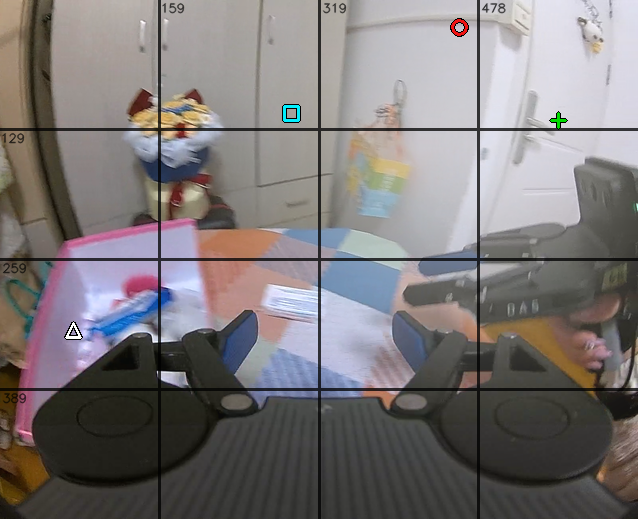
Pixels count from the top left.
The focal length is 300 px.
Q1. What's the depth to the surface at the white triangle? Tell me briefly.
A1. Depth: 27.0 cm.

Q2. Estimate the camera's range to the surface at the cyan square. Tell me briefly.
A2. It's about 101.2 cm away.

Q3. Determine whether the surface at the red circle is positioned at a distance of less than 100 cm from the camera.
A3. yes

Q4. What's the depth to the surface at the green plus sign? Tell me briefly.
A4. About 68.5 cm.

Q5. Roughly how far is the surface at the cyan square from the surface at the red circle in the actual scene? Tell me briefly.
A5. Roughly 65.9 cm in a straight line.

